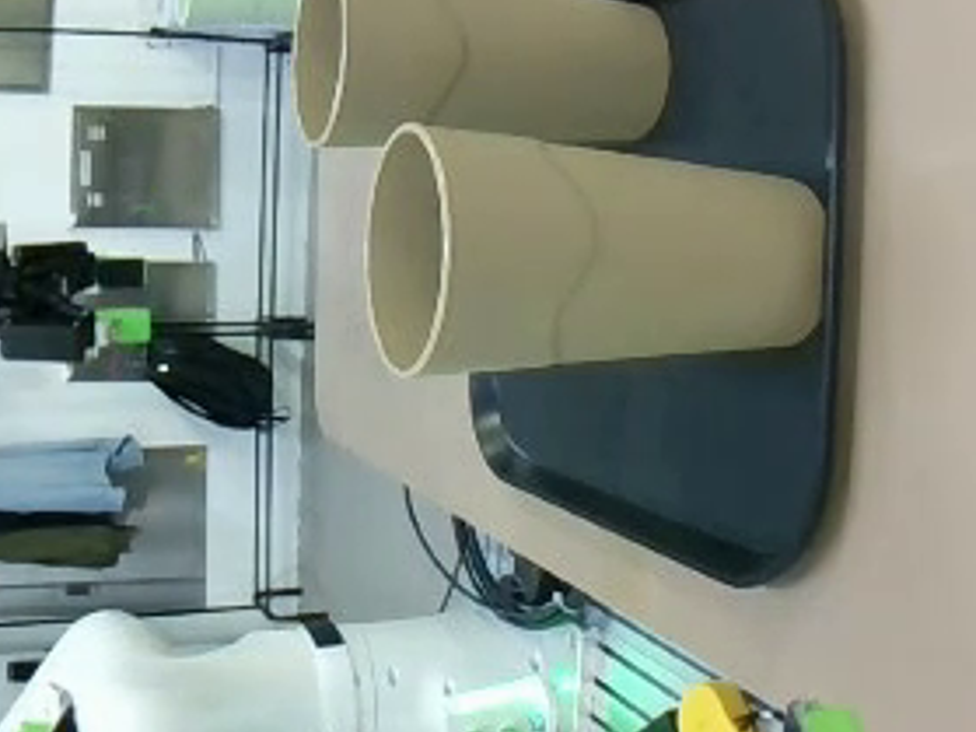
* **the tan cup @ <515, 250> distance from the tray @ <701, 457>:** 188 mm.
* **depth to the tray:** 543 mm.
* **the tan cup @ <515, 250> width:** 72 mm.
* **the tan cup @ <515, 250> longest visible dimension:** 167 mm.
